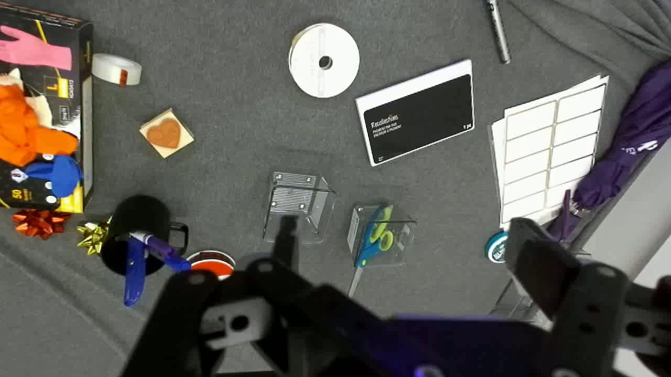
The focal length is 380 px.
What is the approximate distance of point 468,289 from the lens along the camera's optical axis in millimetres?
910

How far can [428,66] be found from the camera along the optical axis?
60.7cm

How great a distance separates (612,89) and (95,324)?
1.04 m

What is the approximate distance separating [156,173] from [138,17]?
0.704ft

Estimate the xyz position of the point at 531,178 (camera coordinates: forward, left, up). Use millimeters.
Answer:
(791, -404, 25)

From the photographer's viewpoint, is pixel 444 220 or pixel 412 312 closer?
pixel 444 220

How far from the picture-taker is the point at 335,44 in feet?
1.78

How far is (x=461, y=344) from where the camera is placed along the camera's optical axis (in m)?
0.09

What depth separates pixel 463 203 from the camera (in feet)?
2.54

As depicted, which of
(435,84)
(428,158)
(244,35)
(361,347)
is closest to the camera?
(361,347)

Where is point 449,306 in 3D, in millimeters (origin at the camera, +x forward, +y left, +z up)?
(922, -273, -278)

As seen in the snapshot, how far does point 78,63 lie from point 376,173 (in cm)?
45.4

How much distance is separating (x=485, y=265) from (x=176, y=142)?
2.313 ft

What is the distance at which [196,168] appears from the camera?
589 millimetres

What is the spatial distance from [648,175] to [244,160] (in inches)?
36.43

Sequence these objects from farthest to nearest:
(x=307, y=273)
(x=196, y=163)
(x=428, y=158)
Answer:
1. (x=307, y=273)
2. (x=428, y=158)
3. (x=196, y=163)

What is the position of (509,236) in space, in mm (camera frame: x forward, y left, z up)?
(160, -73, -19)

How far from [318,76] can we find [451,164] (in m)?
0.31

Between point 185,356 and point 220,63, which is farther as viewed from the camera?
point 220,63

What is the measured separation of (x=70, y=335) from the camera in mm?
674

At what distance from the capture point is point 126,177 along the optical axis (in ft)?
1.86

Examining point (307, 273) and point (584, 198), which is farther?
point (584, 198)

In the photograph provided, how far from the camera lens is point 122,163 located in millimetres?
556
